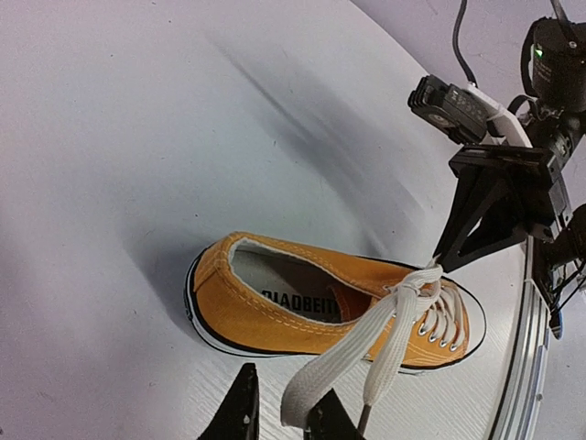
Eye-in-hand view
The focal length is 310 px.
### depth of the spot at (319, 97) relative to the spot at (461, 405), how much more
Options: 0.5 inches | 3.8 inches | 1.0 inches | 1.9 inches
3.8 inches

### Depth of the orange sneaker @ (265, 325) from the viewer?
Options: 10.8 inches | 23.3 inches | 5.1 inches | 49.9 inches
5.1 inches

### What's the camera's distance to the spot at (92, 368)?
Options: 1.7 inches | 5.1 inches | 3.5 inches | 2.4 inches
5.1 inches

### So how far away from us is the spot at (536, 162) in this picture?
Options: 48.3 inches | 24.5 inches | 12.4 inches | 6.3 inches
6.3 inches

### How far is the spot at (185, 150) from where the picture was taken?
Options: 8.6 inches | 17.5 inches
8.6 inches

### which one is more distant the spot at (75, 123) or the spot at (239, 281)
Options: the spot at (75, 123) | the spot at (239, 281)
the spot at (75, 123)

